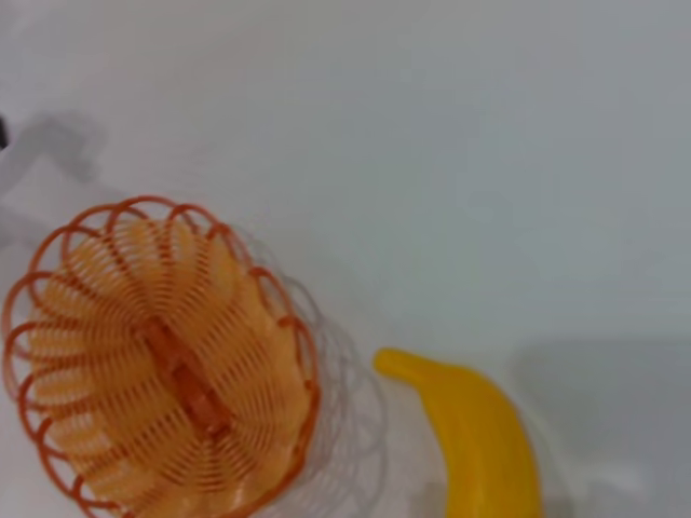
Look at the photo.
### Which one's nearer, the table at (431, 128) or pixel (334, 476)? Return JSON.
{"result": "pixel (334, 476)"}

### Give me the direct distance from pixel (300, 428) to the banana at (481, 442). Give it in cm. Return JSON.
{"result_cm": 8.6}

### How far does the camera sit from pixel (490, 251) in cm? Return JSON.
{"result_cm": 33.8}

